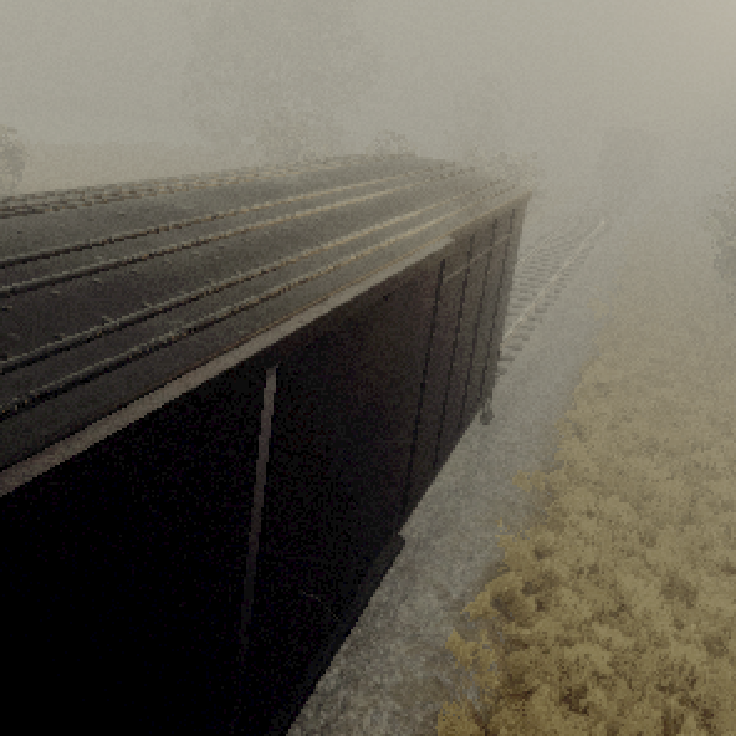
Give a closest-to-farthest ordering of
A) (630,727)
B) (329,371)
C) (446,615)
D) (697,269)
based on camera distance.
1. (329,371)
2. (630,727)
3. (446,615)
4. (697,269)

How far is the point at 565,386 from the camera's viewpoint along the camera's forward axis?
62.3 feet

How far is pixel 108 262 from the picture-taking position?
4721mm

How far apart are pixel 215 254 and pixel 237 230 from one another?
2.08 ft

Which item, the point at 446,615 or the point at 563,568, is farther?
the point at 563,568

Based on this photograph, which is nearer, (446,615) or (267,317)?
(267,317)

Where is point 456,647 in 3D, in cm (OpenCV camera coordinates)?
(107, 328, 982)

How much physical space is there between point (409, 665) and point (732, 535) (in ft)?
24.1

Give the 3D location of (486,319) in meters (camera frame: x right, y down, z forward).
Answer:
(1.80, -0.77, 11.98)

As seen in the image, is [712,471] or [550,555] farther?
[712,471]

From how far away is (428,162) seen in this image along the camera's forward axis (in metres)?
12.6

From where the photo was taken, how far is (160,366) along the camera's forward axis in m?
3.86

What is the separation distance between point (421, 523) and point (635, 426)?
6.65 metres

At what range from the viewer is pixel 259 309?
4866mm

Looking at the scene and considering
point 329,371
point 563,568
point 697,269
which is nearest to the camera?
point 329,371

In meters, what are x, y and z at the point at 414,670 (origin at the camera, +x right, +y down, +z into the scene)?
(0.54, 3.40, 9.46)

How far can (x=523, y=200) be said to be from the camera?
488 inches

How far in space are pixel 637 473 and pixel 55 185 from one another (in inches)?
1140

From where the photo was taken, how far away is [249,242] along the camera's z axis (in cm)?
596
